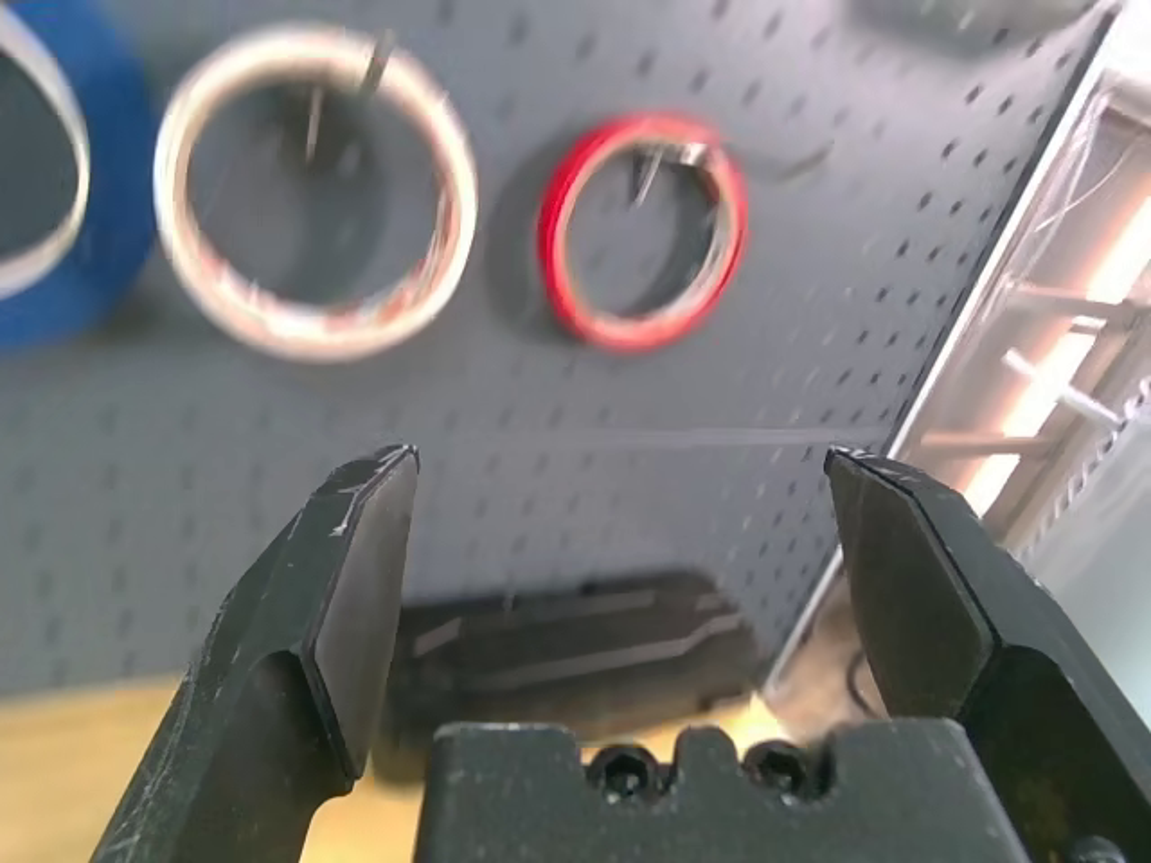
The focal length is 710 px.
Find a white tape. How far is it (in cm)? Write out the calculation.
Location: (175, 187)
Endpoints: (155, 192), (477, 192)
Size in the image = 477 − 155 = 322 px
True size ≈ 8.9 cm
Distance = focal length × true size ÷ size in the image = 710 × 8.9 ÷ 322 = 19.6 cm
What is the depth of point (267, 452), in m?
0.275
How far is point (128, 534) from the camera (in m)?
0.270
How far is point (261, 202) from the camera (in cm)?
22.9
